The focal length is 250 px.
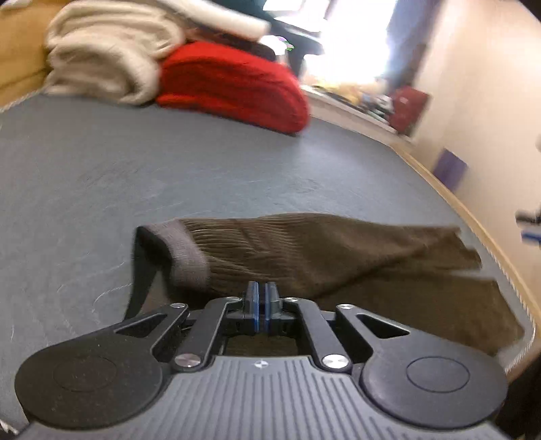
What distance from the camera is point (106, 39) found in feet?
1.95

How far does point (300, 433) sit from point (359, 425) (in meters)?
0.01

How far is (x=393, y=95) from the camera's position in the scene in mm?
1624

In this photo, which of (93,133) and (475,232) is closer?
(93,133)

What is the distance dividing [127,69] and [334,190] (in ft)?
2.65

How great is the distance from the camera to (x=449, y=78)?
4.211 ft

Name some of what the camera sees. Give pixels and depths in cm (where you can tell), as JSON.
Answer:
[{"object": "cream blanket", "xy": [105, 58], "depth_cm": 61.9}, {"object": "grey waistband", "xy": [189, 254]}, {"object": "red blanket", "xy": [233, 85], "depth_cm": 78.8}, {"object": "bed", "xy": [85, 176], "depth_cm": 39.2}, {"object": "brown pants", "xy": [321, 250]}]

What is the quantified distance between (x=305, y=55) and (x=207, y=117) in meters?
0.55

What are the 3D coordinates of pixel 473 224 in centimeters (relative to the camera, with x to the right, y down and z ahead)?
(101.9, -0.6, 90.9)

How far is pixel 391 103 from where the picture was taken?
160.0cm

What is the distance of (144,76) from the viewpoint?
69.8 cm

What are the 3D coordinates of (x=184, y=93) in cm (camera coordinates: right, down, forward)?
(-29.2, -48.8, 80.6)

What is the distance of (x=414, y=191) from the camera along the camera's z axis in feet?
3.32

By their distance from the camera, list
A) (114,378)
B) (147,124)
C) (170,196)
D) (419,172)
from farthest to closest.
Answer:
(419,172)
(147,124)
(170,196)
(114,378)

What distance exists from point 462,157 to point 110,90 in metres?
2.16

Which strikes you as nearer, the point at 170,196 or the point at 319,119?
the point at 170,196

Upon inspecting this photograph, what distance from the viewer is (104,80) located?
2.258ft

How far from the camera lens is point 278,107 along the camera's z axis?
86.2cm
